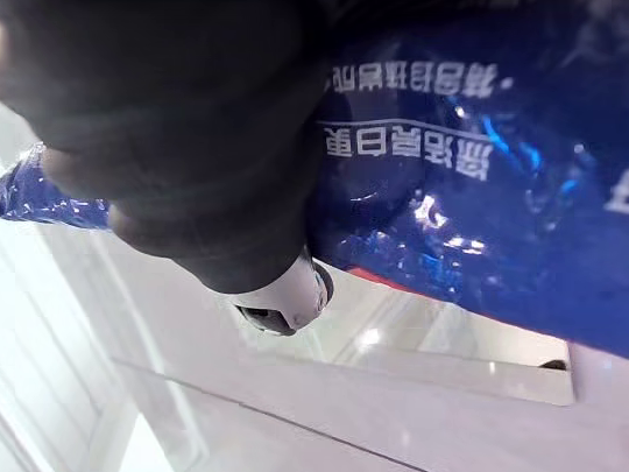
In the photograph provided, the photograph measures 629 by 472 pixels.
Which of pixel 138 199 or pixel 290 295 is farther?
pixel 290 295

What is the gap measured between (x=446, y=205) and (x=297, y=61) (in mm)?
41

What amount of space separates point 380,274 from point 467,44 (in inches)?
2.02

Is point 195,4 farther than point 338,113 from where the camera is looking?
No

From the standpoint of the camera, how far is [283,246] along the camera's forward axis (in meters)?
0.092

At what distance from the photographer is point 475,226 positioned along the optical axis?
0.229 ft

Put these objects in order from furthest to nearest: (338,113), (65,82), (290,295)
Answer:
(290,295) → (338,113) → (65,82)

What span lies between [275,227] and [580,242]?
0.193ft

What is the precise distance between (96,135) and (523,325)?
9.1 cm

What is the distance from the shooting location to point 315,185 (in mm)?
88

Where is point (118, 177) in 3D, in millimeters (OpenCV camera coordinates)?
(-38, -11, 68)

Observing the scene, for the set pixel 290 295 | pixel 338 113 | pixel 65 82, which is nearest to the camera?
pixel 65 82

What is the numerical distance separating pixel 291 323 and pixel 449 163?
0.231 ft

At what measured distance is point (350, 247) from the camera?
91 mm

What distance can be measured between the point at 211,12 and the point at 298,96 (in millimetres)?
21

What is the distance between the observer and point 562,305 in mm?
65

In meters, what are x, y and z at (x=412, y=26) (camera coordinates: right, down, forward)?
(0.017, -0.037, 0.064)

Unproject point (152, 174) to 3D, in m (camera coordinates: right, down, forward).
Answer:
(-0.031, -0.012, 0.067)

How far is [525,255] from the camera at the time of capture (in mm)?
66

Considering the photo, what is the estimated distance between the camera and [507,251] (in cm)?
6.8

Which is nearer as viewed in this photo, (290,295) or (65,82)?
(65,82)

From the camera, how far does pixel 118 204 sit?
7.5cm

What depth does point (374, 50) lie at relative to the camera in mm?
68
